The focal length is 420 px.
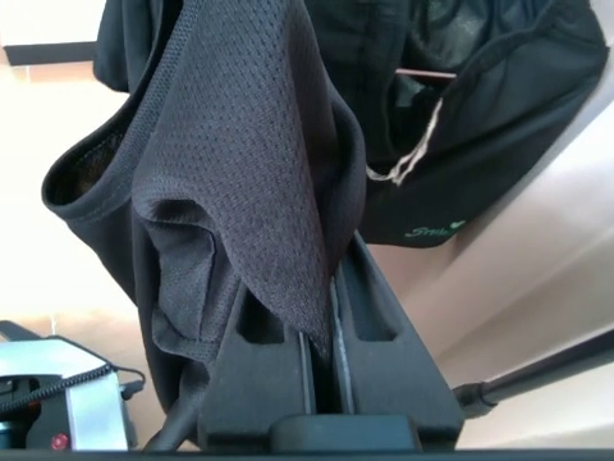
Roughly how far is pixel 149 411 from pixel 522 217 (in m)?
0.896

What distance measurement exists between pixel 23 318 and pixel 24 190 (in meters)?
0.436

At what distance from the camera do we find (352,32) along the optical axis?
0.442 m

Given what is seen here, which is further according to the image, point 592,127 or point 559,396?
point 559,396

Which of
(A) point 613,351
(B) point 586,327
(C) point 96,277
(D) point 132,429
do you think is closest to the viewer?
(A) point 613,351

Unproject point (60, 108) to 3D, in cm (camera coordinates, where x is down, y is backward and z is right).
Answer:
(-44.6, -142.2, -89.7)

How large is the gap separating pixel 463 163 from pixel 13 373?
896 millimetres

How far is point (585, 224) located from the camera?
1.847ft

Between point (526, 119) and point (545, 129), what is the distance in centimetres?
2.6

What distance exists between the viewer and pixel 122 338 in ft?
3.549

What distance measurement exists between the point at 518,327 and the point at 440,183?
0.303 metres

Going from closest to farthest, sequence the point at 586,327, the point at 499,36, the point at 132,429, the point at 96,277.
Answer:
the point at 499,36
the point at 586,327
the point at 132,429
the point at 96,277

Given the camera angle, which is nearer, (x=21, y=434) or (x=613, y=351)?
(x=613, y=351)

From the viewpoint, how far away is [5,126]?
1.331 meters

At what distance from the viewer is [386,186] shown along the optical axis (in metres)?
0.579

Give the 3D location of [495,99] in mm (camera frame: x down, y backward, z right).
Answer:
(-142, -463, 203)

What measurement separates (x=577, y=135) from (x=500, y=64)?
158mm

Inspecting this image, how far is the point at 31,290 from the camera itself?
1.079 meters

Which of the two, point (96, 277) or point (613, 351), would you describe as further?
point (96, 277)

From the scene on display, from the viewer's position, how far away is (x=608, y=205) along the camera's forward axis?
532 millimetres

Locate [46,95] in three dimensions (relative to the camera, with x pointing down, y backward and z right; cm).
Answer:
(-49.9, -143.3, -95.9)

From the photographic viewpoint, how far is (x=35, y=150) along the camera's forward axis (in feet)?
4.313

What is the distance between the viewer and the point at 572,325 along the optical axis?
60.8 centimetres
